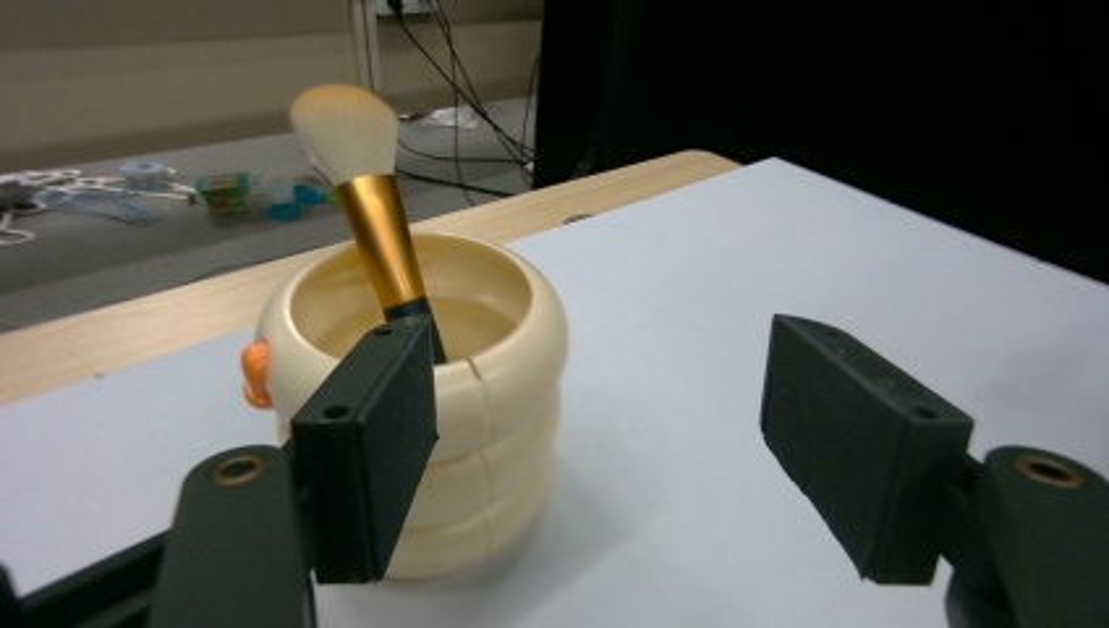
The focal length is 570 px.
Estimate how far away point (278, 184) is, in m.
1.794
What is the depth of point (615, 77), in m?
1.281
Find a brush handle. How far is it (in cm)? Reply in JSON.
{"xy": [372, 202], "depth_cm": 19.2}
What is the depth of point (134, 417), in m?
0.256
